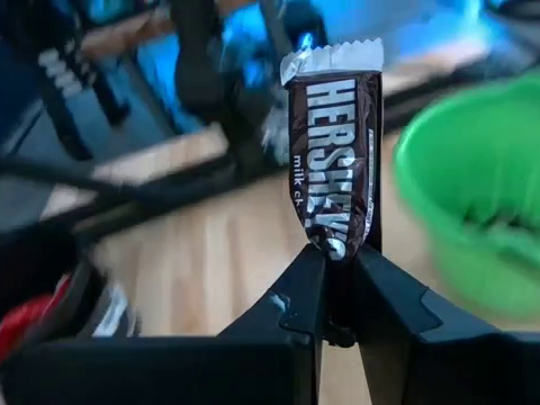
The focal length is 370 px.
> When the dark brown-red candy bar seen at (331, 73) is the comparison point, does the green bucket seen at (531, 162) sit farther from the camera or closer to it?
farther
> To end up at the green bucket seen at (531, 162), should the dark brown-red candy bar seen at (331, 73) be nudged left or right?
right
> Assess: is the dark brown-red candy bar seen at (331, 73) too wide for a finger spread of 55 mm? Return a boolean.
False
